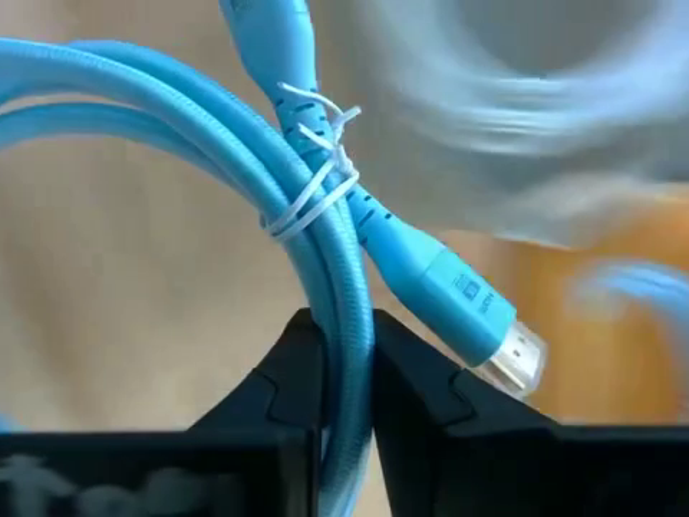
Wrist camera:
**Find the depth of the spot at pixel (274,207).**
I'd estimate 3.4 inches.

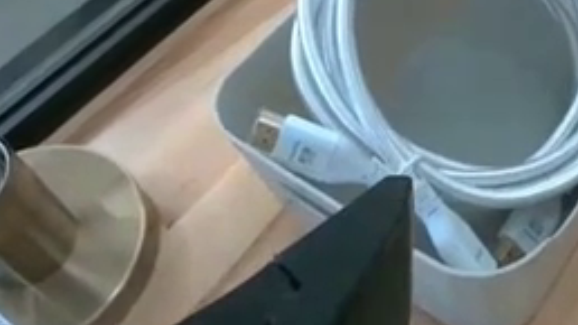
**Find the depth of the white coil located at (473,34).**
I'd estimate 14.7 inches.

